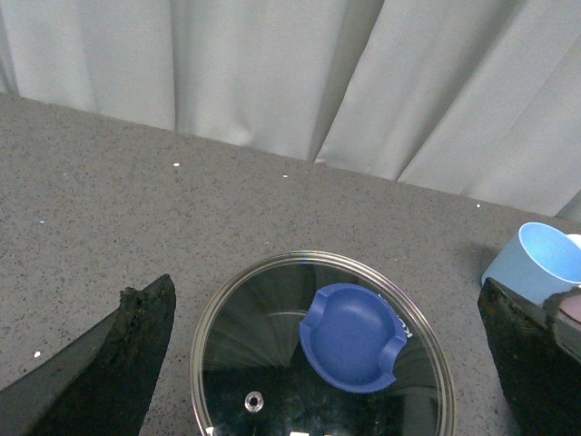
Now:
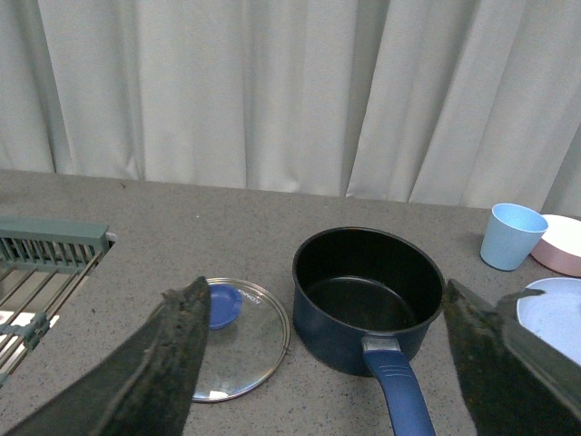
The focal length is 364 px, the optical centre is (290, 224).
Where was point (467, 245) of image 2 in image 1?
[466, 263]
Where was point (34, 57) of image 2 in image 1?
out of view
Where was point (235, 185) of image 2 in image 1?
[158, 124]
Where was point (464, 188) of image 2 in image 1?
[474, 175]
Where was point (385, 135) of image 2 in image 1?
[387, 87]
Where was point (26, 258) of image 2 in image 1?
out of view
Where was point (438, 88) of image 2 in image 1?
[484, 24]
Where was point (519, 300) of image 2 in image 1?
hidden
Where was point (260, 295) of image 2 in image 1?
hidden
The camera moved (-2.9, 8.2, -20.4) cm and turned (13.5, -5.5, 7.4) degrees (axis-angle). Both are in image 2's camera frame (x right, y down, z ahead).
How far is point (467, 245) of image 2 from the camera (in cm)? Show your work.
Same point in image 1: (466, 263)
Lens distortion: small
Corrected for the turn = (466, 263) rotated by (-13.5, 5.5, -7.4) degrees = (531, 330)
Parallax in y = 330 - 245 = 85 px
Pixels from centre = 330 - 224 = 106 px
Depth = (focal length * move down - pixels from centre * move ahead) / parallax = (364 * 8.2 - 106 * (-20.4)) / 85 = (2984.8 - (-2162.4)) / 85 = 5147.2 / 85 = 60.6 cm
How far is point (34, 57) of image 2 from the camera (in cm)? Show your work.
Same point in image 1: out of view, so can't triangulate
Depth: about 62.6 cm
